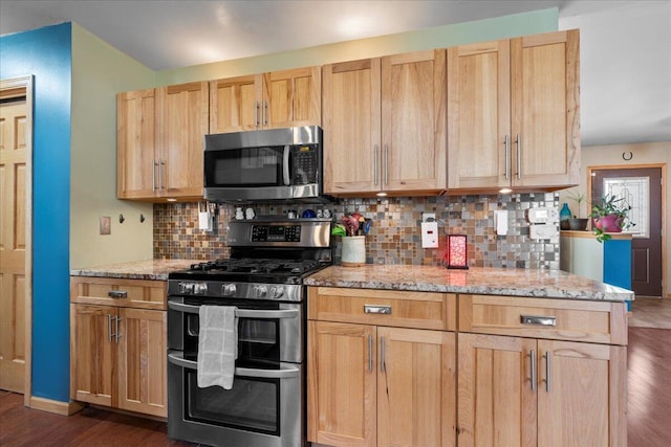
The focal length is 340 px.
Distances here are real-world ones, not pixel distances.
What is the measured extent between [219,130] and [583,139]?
5.82 meters

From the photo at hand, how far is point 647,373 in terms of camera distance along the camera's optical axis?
270 centimetres

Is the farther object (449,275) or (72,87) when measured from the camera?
(72,87)

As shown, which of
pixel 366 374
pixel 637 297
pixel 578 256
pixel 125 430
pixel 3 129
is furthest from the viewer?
pixel 637 297

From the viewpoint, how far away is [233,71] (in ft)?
8.79

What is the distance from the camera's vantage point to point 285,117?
2148 millimetres

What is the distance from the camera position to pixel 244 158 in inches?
84.1

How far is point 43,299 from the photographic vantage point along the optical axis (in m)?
2.21

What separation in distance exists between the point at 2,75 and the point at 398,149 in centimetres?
279

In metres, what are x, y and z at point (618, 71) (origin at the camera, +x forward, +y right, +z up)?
(3.12, 2.61, 1.40)

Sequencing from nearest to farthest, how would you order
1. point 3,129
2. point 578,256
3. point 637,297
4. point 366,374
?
point 366,374 → point 3,129 → point 578,256 → point 637,297

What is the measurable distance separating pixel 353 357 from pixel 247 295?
2.01 ft

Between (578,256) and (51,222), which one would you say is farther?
(578,256)

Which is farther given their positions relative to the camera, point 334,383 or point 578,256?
point 578,256

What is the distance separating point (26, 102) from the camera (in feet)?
7.57

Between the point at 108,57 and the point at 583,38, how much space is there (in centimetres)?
352

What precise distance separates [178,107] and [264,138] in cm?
75

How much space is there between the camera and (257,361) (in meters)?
1.72

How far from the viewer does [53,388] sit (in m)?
2.19

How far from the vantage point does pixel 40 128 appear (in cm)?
225

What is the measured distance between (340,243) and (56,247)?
1.84 meters

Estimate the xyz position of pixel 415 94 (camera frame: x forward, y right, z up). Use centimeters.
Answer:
(194, 46, 74)

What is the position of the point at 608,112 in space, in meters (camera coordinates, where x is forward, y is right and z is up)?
(4.19, 3.39, 1.38)
